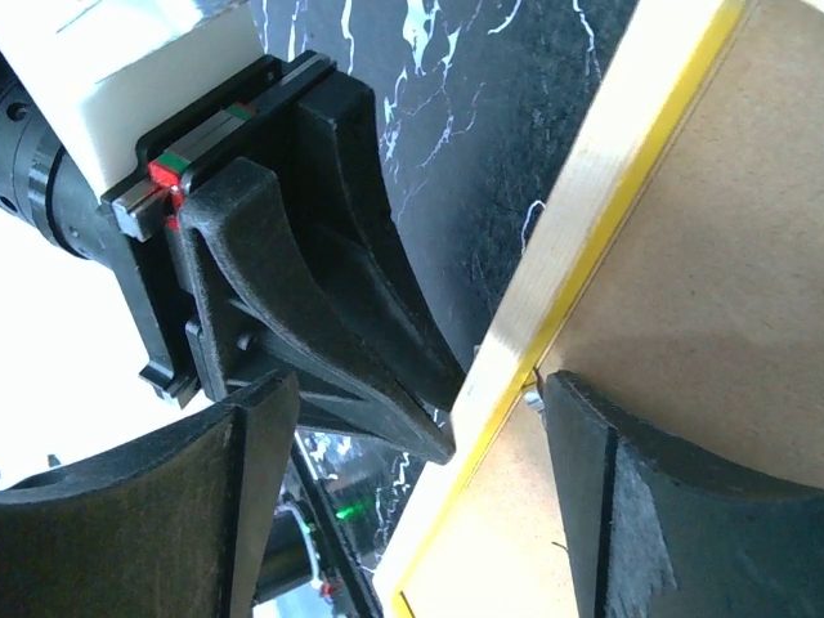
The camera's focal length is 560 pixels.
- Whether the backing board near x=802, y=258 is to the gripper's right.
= yes
